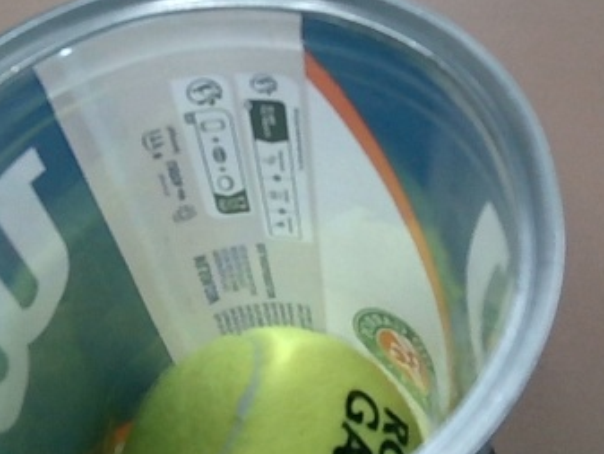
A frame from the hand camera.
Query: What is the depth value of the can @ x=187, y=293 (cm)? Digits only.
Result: 17.1
